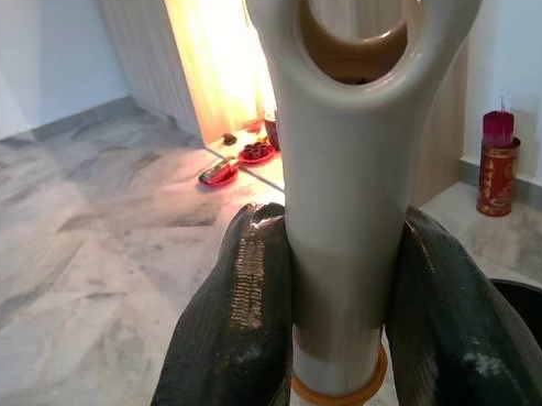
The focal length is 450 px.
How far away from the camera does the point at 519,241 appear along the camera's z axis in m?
1.16

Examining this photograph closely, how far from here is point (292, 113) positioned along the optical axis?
0.205 feet

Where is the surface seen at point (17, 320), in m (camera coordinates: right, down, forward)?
(-0.687, 0.320, 1.275)

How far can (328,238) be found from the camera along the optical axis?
0.233 feet

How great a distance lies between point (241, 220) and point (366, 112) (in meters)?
0.04

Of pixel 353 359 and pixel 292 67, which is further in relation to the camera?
pixel 353 359

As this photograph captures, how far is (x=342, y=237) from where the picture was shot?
0.07 metres

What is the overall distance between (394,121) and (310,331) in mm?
45

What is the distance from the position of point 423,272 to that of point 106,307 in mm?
1298

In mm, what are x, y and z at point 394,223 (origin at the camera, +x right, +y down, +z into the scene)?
(21, 4, 74)

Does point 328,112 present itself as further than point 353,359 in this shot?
No

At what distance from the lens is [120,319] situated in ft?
3.94

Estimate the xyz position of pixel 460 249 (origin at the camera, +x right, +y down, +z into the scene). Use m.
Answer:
(0.035, 0.009, 0.080)

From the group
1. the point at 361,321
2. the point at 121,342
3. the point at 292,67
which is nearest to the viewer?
the point at 292,67

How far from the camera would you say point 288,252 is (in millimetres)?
76

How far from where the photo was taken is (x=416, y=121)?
0.205ft

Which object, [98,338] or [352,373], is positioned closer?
[352,373]

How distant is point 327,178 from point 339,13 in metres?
1.02

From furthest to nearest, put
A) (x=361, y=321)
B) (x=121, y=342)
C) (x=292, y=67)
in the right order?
(x=121, y=342) → (x=361, y=321) → (x=292, y=67)

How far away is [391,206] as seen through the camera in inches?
2.79

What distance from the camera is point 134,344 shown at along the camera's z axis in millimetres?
1119

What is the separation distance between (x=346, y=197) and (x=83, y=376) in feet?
3.84
